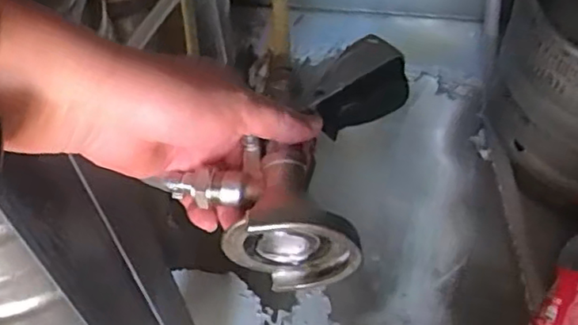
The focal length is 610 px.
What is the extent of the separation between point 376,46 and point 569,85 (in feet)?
1.645

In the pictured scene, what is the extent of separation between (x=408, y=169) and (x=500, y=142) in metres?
0.166

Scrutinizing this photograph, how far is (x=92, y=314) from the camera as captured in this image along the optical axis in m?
0.594

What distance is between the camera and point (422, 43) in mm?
1292

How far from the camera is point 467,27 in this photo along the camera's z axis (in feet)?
4.033

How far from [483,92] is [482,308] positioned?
0.392 m

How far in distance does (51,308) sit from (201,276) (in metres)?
0.242

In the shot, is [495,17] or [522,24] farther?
[495,17]

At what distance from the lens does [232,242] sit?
0.337m

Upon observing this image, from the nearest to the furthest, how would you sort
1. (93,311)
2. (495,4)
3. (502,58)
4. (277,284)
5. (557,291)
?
(277,284) < (93,311) < (557,291) < (502,58) < (495,4)

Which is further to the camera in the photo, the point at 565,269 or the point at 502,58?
the point at 502,58

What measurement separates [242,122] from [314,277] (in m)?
0.110

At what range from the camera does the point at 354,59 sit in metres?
0.395

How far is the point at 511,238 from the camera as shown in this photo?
3.018 ft

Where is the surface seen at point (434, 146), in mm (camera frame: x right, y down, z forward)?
(262, -29, 1106)

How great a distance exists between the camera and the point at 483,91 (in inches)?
43.16

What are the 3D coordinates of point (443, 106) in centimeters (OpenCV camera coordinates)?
(28.3, -10.2, 112.1)

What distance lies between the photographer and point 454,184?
3.295 feet

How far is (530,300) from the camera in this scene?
2.615 feet

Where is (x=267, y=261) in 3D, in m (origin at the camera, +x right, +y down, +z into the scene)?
(-0.013, 0.058, 0.358)

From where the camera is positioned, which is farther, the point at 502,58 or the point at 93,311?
the point at 502,58

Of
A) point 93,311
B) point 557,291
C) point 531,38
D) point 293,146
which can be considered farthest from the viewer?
point 531,38

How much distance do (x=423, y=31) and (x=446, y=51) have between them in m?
0.065
